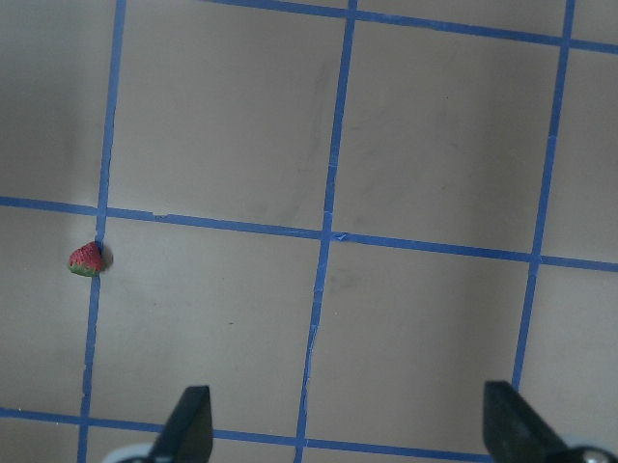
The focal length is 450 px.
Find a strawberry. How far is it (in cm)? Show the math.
Location: (84, 260)
Opposite edges: (79, 249), (93, 276)
Apparent size = √((93 − 79)² + (276 − 249)²) = 30 px
Physical size ≈ 3.2 cm
Depth = focal length × physical size ÷ apparent size = 450 × 3.2 ÷ 30 = 48.0 cm
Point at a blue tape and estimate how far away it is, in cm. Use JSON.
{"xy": [570, 13], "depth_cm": 48.1}
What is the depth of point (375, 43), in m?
0.477
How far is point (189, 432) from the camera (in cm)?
12.1
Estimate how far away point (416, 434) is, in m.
0.510
